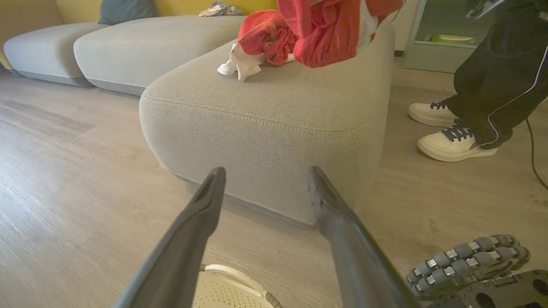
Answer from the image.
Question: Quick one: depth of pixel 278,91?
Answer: approx. 0.392 metres

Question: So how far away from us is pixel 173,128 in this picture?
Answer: approx. 0.469 metres

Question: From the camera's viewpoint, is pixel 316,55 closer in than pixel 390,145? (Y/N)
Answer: Y

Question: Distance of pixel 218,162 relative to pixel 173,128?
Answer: approx. 0.128 metres

